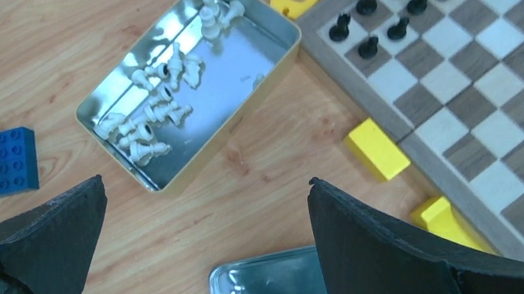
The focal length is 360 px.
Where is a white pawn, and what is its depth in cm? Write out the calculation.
Location: (105, 128)
Edges: (99, 136), (121, 114)
Apparent size = √((121 − 99)² + (136 − 114)²) = 31 px
True size ≈ 3.0 cm
Depth = focal length × true size ÷ apparent size = 360 × 3.0 ÷ 31 = 34.8 cm
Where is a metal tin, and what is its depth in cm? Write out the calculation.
Location: (250, 57)
Edges: (118, 162), (263, 2)
Apparent size = √((263 − 118)² + (162 − 2)²) = 216 px
True size ≈ 19.9 cm
Depth = focal length × true size ÷ apparent size = 360 × 19.9 ÷ 216 = 33.2 cm
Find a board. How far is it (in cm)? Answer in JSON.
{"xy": [451, 86], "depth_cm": 29.8}
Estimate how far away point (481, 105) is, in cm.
29.2
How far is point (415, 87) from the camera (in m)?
0.30
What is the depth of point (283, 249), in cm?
31.4
